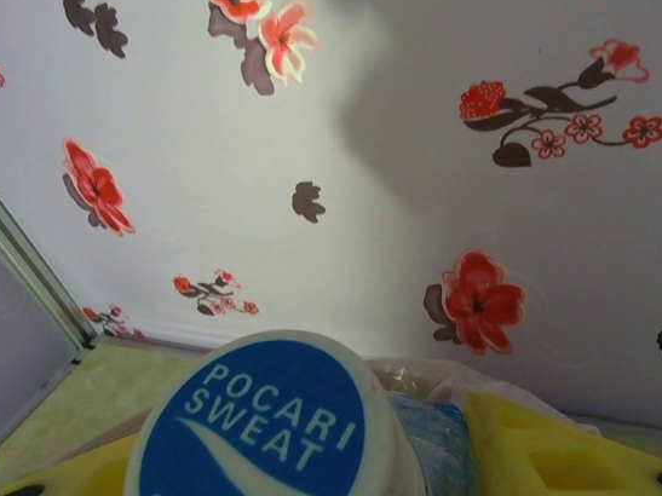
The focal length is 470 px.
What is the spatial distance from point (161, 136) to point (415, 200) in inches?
9.58

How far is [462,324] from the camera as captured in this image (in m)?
0.434

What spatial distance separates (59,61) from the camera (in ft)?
1.410

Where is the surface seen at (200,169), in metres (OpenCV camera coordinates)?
(-0.123, -0.074, 0.446)

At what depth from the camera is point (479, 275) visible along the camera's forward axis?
1.293ft

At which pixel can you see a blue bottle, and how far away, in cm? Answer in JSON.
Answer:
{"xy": [269, 439], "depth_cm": 5.8}

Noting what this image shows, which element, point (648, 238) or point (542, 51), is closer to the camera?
point (542, 51)

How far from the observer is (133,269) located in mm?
593

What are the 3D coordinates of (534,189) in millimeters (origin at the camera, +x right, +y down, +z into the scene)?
(144, -42, 331)

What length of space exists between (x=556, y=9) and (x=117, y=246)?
0.516 m

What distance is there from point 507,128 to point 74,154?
1.427 ft

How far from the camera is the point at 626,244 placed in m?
0.328

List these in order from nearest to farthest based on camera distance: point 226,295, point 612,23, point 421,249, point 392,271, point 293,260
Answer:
point 612,23 → point 421,249 → point 392,271 → point 293,260 → point 226,295

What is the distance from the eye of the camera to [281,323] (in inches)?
21.32

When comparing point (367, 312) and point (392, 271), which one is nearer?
point (392, 271)

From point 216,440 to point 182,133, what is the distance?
0.407 meters

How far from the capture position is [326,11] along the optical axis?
313mm

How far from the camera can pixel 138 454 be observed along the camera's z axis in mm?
62
